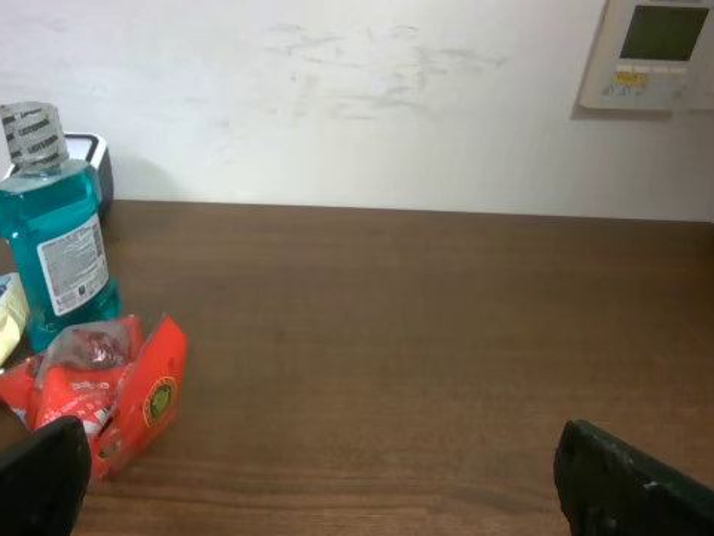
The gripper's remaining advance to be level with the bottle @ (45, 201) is 9 in.
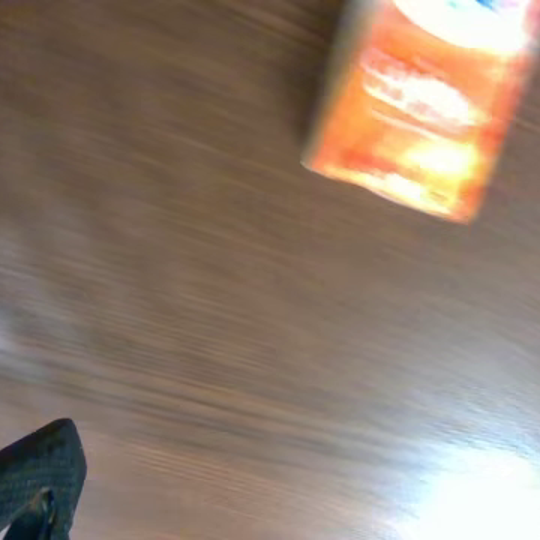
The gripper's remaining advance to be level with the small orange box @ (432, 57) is 3 in.
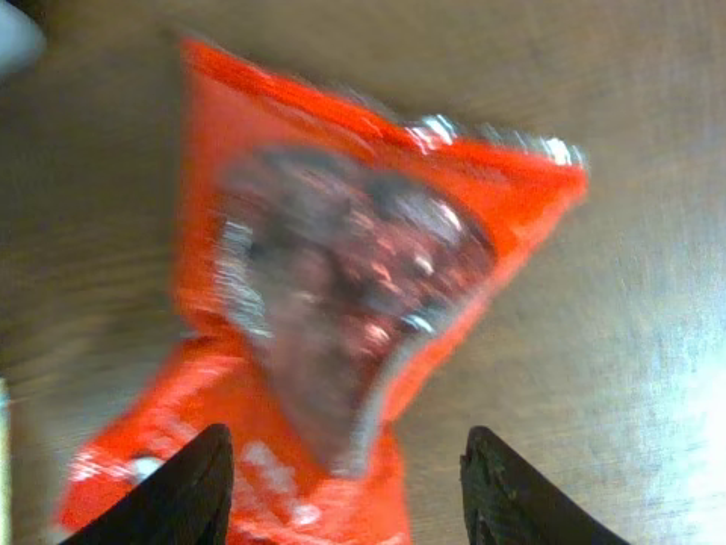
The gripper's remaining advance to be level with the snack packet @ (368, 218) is 3 in.
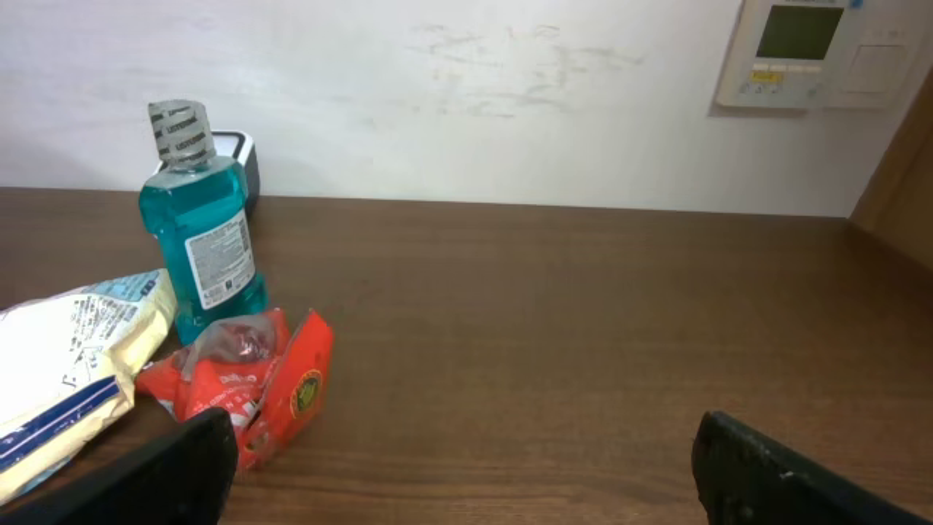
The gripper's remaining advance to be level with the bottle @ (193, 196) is 9 in.
